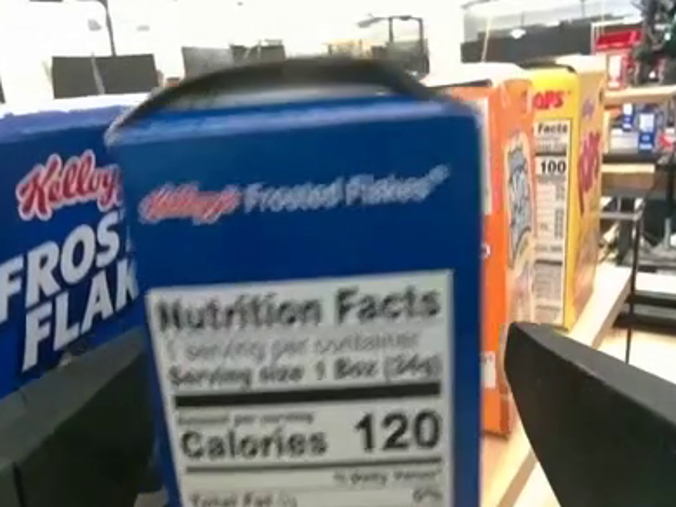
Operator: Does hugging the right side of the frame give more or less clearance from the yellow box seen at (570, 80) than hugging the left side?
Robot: Less.
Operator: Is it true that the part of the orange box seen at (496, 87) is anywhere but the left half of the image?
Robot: Yes.
